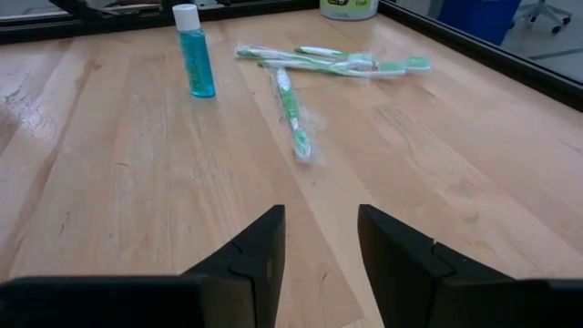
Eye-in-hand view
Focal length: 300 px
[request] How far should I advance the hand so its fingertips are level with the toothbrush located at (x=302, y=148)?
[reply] 14.3 centimeters
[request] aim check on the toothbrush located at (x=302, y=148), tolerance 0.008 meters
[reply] no
